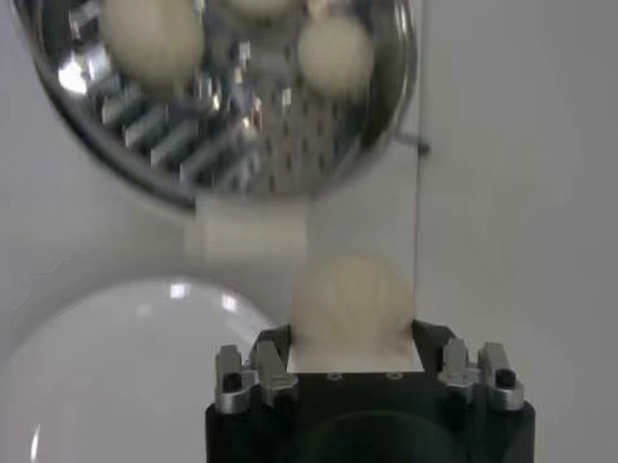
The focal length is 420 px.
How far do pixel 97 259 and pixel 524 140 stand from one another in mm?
624

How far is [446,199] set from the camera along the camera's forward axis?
59.7cm

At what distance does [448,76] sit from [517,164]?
17.6 cm

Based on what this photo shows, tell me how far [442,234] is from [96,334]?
17.69 inches

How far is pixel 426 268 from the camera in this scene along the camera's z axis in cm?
58.3

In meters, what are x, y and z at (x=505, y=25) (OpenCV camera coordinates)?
(0.314, -0.328, 0.644)

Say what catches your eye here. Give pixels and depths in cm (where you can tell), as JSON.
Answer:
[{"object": "steamer", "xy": [232, 151], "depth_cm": 37.4}, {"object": "held baozi", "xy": [354, 302]}]

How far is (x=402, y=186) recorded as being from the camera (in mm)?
605

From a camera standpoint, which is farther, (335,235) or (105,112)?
(335,235)

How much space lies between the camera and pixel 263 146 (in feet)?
1.26

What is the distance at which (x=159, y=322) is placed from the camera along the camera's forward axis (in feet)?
1.50

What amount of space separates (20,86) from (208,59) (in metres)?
0.21

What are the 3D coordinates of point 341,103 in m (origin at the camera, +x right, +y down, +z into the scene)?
(0.032, -0.124, 0.404)

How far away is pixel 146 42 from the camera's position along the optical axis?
12.52 inches

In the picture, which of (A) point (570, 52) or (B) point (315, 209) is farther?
(A) point (570, 52)

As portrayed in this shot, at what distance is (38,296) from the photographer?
0.43 metres

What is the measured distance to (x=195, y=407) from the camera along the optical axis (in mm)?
463

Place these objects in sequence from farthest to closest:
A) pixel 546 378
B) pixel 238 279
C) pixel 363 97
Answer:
pixel 546 378 > pixel 238 279 > pixel 363 97
